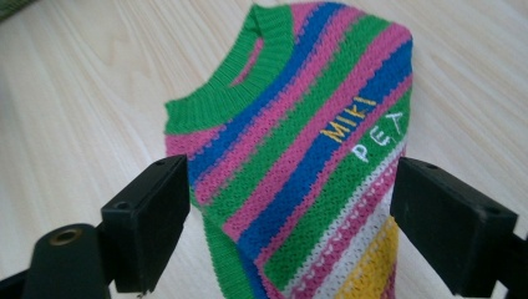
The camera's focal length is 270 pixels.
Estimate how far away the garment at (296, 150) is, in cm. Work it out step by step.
Real size: about 13.0 cm
Edge pixels: (167, 150), (402, 150)
Size in pixels = 402 - 167 = 235 px
Distance from the camera = focal length * real size / size in pixels = 270 * 13.0 / 235 = 14.9 cm
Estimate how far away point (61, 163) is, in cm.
19.7
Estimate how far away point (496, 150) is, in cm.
15.5
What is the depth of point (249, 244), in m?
0.130
